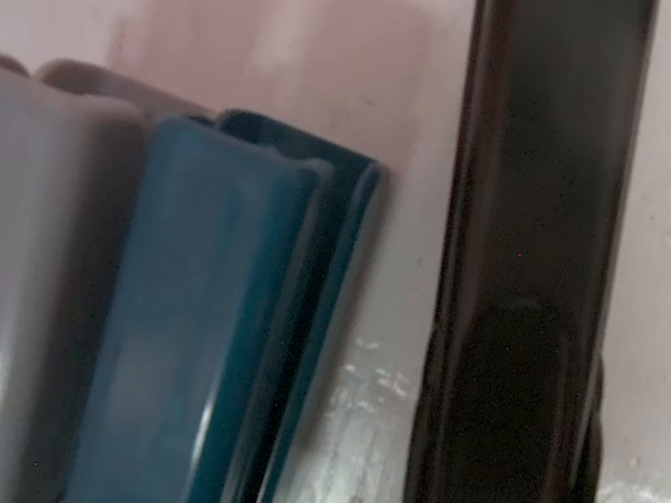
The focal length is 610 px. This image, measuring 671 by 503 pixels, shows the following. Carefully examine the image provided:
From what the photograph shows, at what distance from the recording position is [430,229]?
109mm

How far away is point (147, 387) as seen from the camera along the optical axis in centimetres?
8.7

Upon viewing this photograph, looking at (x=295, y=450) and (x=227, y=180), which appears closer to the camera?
(x=227, y=180)

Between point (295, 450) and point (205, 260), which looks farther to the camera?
point (295, 450)

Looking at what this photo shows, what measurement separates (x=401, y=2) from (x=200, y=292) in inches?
2.23

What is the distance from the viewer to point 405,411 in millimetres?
115

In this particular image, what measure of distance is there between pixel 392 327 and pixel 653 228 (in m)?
0.050

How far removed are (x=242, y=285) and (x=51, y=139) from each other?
0.090 feet

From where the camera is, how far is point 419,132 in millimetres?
107

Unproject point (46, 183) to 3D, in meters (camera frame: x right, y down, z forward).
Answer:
(-0.033, -0.008, 0.085)

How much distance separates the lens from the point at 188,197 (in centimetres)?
8.1

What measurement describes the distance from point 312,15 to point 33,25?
0.159 feet

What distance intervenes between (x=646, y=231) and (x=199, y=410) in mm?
74

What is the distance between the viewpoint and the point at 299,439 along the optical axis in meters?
0.121

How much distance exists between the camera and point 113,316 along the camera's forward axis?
0.088 metres

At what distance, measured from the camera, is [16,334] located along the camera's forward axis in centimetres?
9.1

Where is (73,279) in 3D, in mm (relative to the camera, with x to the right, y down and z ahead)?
(-32, 3, 92)

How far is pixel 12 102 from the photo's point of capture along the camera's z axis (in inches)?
3.33

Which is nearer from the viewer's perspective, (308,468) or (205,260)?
(205,260)

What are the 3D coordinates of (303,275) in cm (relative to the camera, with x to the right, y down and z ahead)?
(-0.3, 0.3, 8.9)

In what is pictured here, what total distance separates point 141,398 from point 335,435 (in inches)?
1.67
